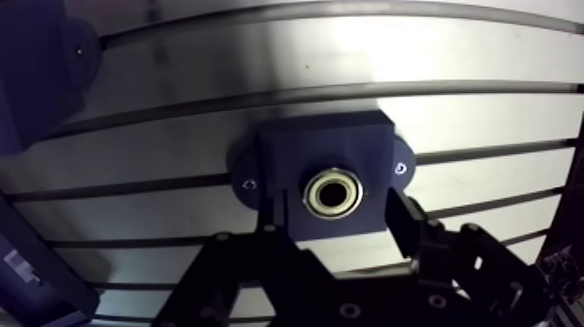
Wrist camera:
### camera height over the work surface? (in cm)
19 cm.

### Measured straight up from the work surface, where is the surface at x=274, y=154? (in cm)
2 cm.

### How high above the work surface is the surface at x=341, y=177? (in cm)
3 cm.

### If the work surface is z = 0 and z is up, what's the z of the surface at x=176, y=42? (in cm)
0 cm.

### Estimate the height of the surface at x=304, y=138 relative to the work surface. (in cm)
2 cm.

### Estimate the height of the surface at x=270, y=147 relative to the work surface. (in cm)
2 cm.

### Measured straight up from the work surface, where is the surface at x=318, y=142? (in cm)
2 cm.

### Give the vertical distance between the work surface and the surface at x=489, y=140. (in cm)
0 cm.

